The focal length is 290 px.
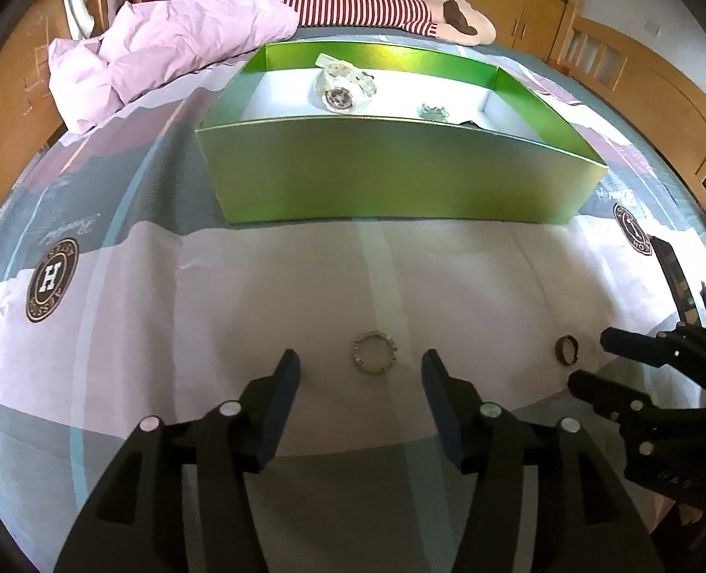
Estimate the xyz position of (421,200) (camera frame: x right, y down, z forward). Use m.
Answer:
(0.043, -0.053, 0.168)

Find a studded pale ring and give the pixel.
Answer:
(373, 359)

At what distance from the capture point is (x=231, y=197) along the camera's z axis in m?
0.149

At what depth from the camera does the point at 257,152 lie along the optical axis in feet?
0.414

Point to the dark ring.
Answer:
[567, 351]

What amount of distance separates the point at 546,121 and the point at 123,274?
0.366 meters

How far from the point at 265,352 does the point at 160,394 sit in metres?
0.061

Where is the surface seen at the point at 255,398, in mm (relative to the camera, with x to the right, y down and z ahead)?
(-31, 36, 82)

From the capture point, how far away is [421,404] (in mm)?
124

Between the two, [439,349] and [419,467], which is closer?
[419,467]

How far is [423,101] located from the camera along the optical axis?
277 mm

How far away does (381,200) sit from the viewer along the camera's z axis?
6.51 inches

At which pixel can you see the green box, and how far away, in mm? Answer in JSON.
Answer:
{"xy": [395, 173], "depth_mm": 148}

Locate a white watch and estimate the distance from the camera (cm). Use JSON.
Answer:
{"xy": [343, 83], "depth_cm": 21.6}

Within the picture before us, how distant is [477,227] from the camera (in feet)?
0.603

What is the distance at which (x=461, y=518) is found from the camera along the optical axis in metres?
0.094

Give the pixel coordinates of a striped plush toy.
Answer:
[359,6]

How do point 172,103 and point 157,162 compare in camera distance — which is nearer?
point 157,162

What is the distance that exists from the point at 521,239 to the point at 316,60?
0.265m

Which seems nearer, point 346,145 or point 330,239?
point 346,145

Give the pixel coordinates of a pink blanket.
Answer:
(164,38)

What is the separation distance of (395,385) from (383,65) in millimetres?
308

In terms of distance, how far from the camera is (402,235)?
174mm
